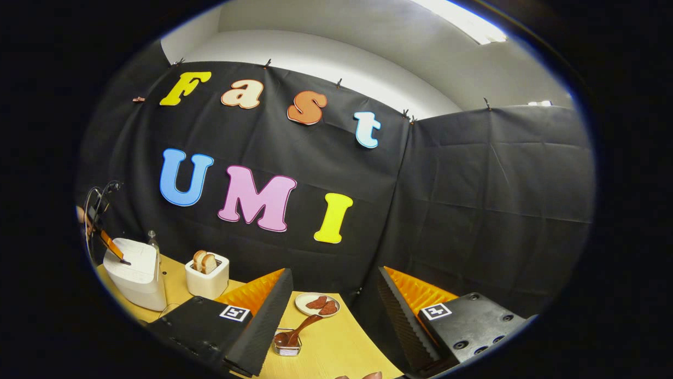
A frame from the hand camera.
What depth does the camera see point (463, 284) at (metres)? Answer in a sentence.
From the viewpoint of this photo, point (463, 284) is 0.51 metres away.
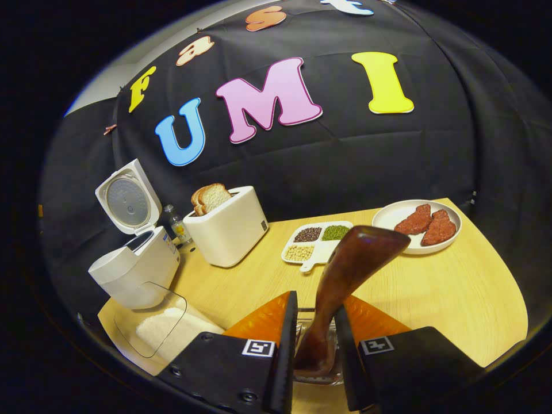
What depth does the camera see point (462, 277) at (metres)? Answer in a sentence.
From the viewpoint of this photo, point (462, 277) is 0.15 metres away.
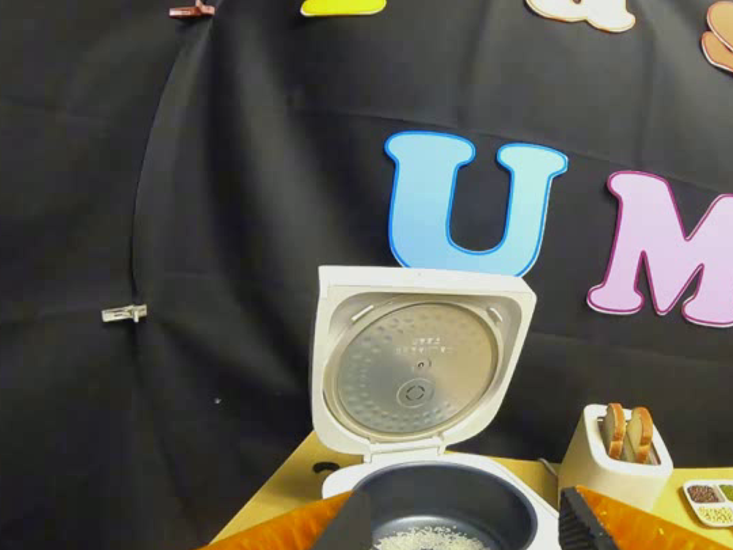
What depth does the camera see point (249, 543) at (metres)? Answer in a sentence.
From the viewpoint of this photo, point (249, 543) is 0.10 metres away.
